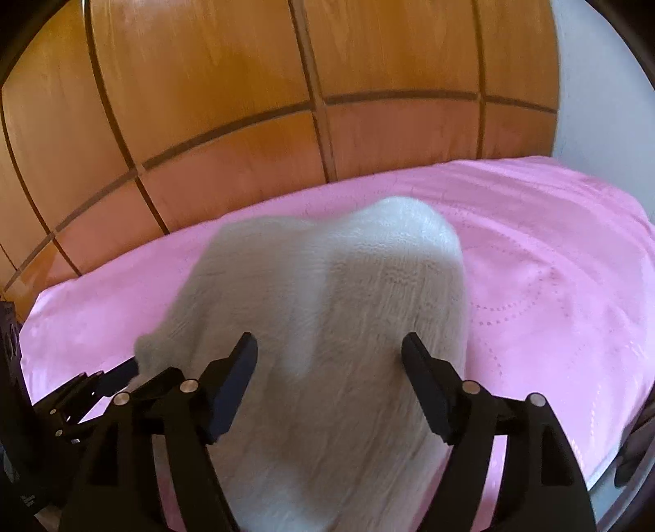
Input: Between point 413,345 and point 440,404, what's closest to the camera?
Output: point 440,404
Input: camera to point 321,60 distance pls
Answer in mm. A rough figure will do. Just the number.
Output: 304
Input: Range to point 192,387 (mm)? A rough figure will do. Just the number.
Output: 73
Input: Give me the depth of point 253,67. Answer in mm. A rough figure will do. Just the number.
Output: 294
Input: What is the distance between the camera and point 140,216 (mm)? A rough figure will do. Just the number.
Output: 414
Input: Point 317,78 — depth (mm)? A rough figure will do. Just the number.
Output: 326
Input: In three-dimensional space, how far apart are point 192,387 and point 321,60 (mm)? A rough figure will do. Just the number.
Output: 452
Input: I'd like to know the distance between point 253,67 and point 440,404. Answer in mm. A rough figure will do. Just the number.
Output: 465
